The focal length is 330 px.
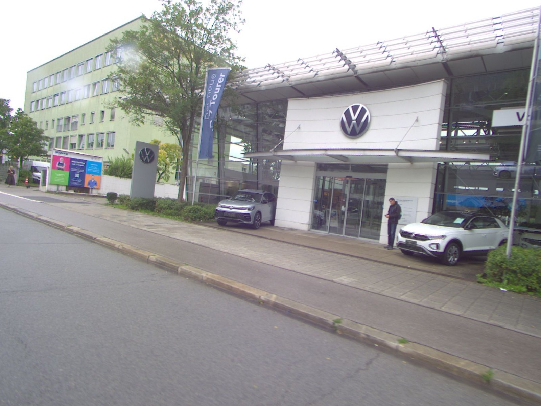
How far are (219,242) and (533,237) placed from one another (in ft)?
40.7

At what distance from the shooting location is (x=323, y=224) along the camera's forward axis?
663 inches

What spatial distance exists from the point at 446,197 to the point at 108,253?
12535 mm

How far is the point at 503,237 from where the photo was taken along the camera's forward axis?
408 inches

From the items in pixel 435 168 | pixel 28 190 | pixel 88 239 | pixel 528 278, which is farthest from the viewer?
pixel 28 190

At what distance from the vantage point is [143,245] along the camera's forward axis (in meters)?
8.86

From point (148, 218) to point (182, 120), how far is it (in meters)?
5.59

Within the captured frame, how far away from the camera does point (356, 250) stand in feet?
36.3

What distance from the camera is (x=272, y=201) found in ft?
54.9

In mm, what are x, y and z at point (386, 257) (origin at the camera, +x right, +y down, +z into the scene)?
(3565, 1610, 9991)

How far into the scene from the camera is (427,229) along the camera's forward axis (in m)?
9.78

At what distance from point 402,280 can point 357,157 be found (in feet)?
24.4

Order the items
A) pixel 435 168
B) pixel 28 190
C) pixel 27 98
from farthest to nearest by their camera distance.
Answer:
pixel 27 98 > pixel 28 190 > pixel 435 168

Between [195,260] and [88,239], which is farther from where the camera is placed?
[88,239]

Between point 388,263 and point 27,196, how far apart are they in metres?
23.3

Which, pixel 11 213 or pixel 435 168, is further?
pixel 11 213

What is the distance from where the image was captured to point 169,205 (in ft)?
57.0

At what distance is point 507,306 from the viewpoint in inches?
238

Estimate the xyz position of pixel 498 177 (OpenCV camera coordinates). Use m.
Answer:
(24.85, -2.63, 35.14)

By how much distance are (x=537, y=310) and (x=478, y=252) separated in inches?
166

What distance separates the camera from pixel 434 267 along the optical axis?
900 centimetres

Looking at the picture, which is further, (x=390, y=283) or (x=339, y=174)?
(x=339, y=174)

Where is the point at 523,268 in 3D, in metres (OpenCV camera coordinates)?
(5.75, 1.44, 7.24)
